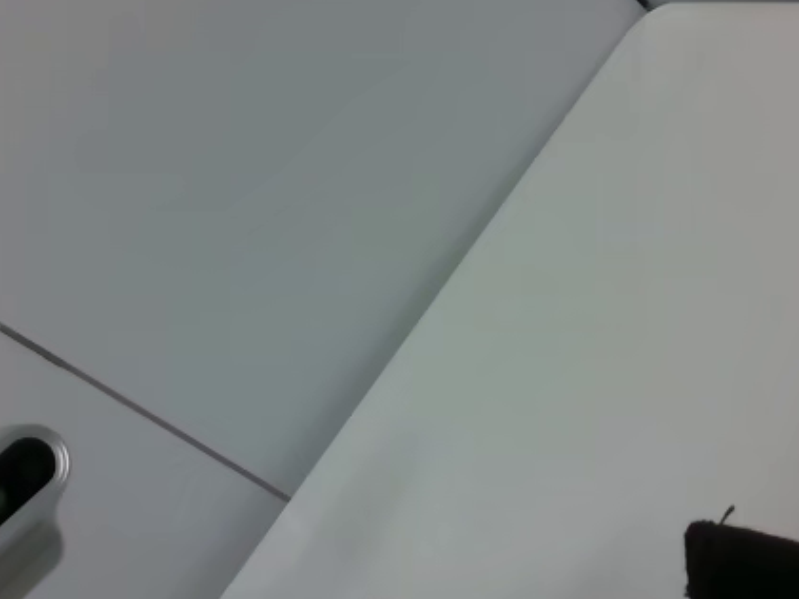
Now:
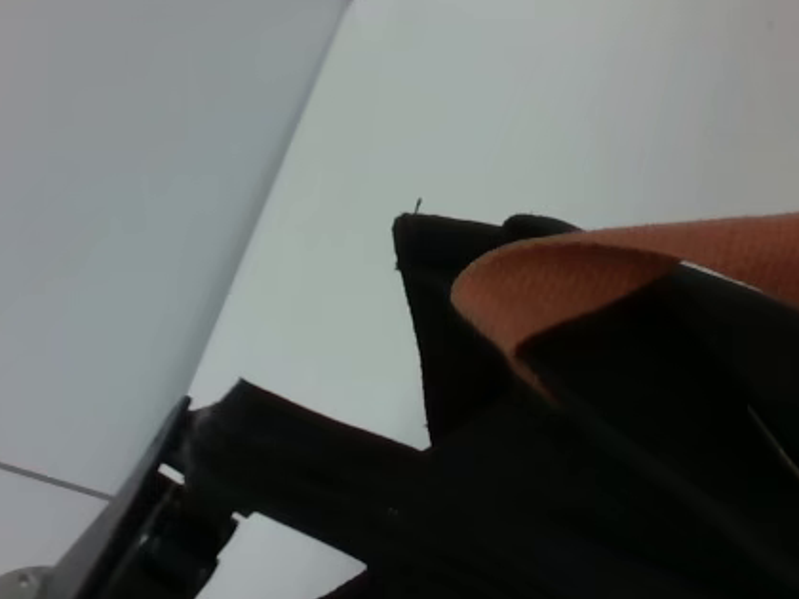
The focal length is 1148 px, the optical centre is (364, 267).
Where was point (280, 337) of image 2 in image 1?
[475, 375]
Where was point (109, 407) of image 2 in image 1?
[279, 395]
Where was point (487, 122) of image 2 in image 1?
[777, 207]
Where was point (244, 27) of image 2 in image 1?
[514, 27]
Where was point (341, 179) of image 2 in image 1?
[582, 220]
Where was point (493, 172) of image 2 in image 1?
[772, 269]
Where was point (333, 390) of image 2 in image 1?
[523, 458]
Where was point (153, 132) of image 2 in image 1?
[391, 120]
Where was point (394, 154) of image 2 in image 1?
[652, 211]
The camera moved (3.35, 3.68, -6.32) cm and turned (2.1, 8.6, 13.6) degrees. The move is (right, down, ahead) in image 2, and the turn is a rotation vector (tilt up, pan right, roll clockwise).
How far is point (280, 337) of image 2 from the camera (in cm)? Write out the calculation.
Match in image 1: (475, 375)
Lens distortion: small
With the camera's turn undone = (475, 375) rotated by (-2.1, -8.6, -13.6) degrees = (331, 408)
Disparity in y = 408 − 337 = 71 px
Pixels from centre = 408 − 267 = 141 px
Depth = (focal length × move down − pixels from centre × move ahead) ÷ disparity = (1148 × 3.68 − 141 × (-6.32)) ÷ 71 = (4224.64 − (-891.12)) ÷ 71 = 5115.76 ÷ 71 = 72.1 cm
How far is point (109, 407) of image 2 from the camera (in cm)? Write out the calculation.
Match in image 1: (279, 395)
Lens distortion: small
With the camera's turn undone = (279, 395) rotated by (-2.1, -8.6, -13.6) degrees = (142, 478)
Disparity in y = 478 − 407 = 71 px
Pixels from centre = 478 − 267 = 211 px
Depth = (focal length × move down − pixels from centre × move ahead) ÷ disparity = (1148 × 3.68 − 211 × (-6.32)) ÷ 71 = (4224.64 − (-1333.52)) ÷ 71 = 5558.16 ÷ 71 = 78.3 cm
